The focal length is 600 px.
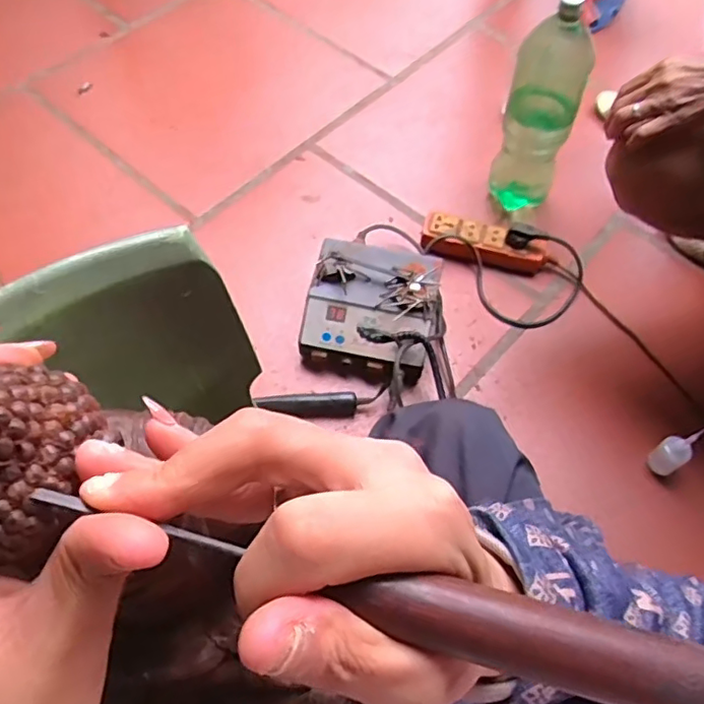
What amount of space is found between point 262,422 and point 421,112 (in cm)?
100.7

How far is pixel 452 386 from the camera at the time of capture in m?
0.831

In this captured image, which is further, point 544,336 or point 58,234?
point 58,234

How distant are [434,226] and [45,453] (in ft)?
2.741

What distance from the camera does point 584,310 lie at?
0.890 meters

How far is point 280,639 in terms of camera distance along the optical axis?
0.127 metres

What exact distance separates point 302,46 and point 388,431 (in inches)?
34.44

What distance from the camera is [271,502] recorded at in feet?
0.582

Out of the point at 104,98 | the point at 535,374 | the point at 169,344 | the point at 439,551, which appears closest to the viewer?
the point at 439,551

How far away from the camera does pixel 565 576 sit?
22.5 centimetres

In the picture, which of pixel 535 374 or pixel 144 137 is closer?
pixel 535 374

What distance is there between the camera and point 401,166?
3.367 feet

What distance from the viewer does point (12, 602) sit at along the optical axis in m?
0.156

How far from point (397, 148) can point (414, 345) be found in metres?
0.408

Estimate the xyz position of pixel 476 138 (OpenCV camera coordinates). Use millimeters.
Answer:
(206, -351, 1006)

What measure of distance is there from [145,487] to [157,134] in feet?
3.404

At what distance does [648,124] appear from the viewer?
0.578 meters

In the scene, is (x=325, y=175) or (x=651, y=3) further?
(x=651, y=3)

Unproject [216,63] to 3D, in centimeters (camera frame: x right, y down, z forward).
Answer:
(-25.5, -54.3, 114.7)

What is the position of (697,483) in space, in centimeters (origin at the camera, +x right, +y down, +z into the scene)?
(43.4, 16.5, 76.2)

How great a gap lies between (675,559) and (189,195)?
886 mm

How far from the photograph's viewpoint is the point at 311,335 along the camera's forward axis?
0.820 meters

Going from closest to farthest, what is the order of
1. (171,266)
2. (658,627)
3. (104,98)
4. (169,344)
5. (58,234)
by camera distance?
1. (658,627)
2. (171,266)
3. (169,344)
4. (58,234)
5. (104,98)
